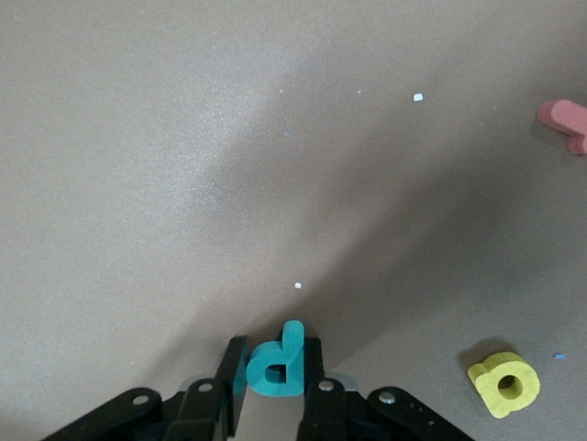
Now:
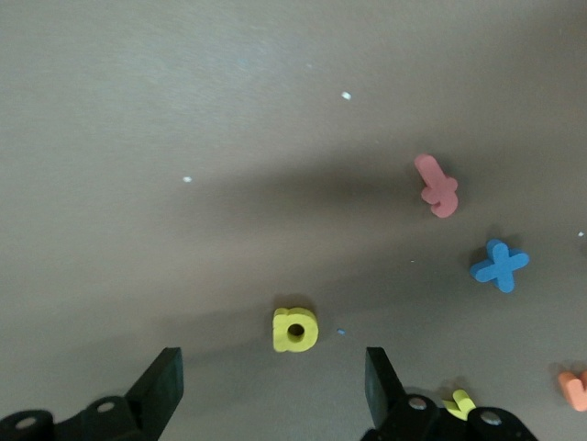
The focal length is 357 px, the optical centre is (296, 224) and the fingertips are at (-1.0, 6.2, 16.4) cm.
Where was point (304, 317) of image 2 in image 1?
[510, 364]
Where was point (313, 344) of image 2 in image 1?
[538, 389]
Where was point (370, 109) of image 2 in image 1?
[452, 95]
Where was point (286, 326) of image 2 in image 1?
[493, 385]
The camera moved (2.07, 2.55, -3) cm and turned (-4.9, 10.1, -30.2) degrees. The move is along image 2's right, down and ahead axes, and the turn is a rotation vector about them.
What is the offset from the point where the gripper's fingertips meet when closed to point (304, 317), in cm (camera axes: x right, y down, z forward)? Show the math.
In image 1: (510, 364)
Lens distortion: small
Without the rotation = (510, 364) rotated by (4.9, -10.1, 30.2) degrees = (349, 387)
Parallax in y = 387 − 317 = 70 px
Pixels from centre = 387 − 224 = 163 px
Depth = (focal length × move down − pixels from centre × move ahead) ÷ parallax = (357 × 2.55 − 163 × (-3)) ÷ 70 = (910.35 − (-489)) ÷ 70 = 1399.35 ÷ 70 = 20.0 cm
Right of the camera = (x − centre x) × depth ÷ focal length = (304 − 296) × 20.0 ÷ 357 = 0.4 cm
Down from the camera = (y − centre y) × depth ÷ focal length = (317 − 224) × 20.0 ÷ 357 = 5.2 cm
Offset = (right, down, depth) − fingertips = (0.4, 5.2, 20.0) − (-1.0, 6.2, 16.4) = (1.4, -1.0, 3.6) cm
If I closed now, would that point be between the fingertips? no
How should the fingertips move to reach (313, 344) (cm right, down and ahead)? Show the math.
In image 1: (538, 389)
Lens distortion: small
Without the rotation = (538, 389) rotated by (4.9, -10.1, 30.2) degrees = (358, 416)
Parallax in y = 416 − 344 = 72 px
Pixels from centre = 416 − 224 = 192 px
Depth = (focal length × move down − pixels from centre × move ahead) ÷ parallax = (357 × 2.55 − 192 × (-3)) ÷ 72 = (910.35 − (-576)) ÷ 72 = 1486.35 ÷ 72 = 20.6 cm
Right of the camera = (x − centre x) × depth ÷ focal length = (313 − 296) × 20.6 ÷ 357 = 1.0 cm
Down from the camera = (y − centre y) × depth ÷ focal length = (344 − 224) × 20.6 ÷ 357 = 6.9 cm
Offset = (right, down, depth) − fingertips = (1.0, 6.9, 20.6) − (-1.0, 6.2, 16.4) = (2.0, 0.7, 4.2) cm
If I closed now, would that point be between the fingertips? no
